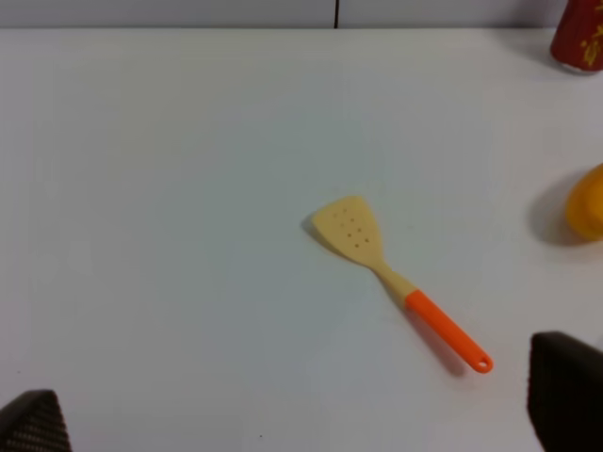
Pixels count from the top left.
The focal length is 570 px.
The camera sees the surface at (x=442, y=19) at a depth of 27.6 in.
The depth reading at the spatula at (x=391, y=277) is 17.8 in.
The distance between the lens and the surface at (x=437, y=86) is 24.6 in.
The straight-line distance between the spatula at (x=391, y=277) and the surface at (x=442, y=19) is 15.6 in.
